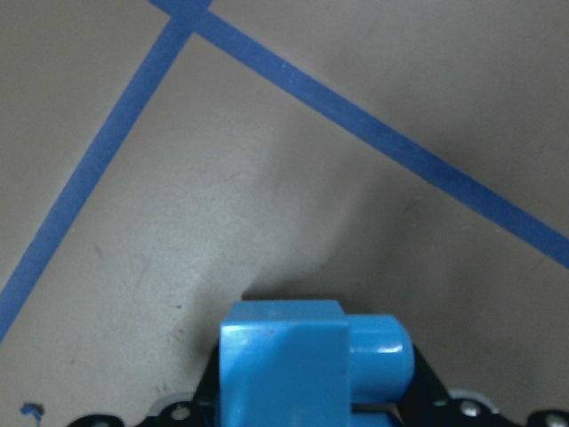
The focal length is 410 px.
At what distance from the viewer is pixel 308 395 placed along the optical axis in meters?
0.12

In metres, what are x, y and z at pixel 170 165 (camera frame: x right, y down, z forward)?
(-0.045, -0.019, 0.158)

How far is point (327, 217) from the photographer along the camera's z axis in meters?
0.16

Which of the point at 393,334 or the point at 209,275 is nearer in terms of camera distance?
the point at 393,334

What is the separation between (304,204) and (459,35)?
0.288 ft

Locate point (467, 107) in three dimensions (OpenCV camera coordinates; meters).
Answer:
(0.069, -0.042, 0.158)

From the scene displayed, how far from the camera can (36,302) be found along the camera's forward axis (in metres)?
0.16

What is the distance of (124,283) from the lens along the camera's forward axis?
15.9cm

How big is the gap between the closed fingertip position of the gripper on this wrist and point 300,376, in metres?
0.04

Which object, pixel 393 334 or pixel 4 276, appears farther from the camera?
pixel 4 276

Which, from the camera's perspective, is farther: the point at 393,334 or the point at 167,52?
the point at 167,52

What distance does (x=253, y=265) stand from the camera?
159mm

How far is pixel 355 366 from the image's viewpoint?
0.410ft

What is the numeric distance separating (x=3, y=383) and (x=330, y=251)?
137mm

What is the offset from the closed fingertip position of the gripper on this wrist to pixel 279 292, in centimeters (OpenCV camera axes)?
(-1.5, -2.8, -0.1)

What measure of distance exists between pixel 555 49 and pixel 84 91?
7.16 inches

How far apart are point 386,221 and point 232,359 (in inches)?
3.07

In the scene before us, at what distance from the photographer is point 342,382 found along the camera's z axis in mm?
118

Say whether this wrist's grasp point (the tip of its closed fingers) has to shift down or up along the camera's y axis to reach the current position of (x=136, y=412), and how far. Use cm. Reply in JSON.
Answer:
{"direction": "down", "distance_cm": 1.9}

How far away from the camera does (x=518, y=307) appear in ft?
0.52

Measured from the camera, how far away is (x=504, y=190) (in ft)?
0.52

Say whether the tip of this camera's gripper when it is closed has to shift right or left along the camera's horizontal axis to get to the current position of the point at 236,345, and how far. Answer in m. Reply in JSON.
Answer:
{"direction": "left", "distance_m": 0.027}

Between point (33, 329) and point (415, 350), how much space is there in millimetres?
144

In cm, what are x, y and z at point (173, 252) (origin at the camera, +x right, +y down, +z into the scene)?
(-4.3, 1.4, 15.9)

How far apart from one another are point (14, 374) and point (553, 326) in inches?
8.26
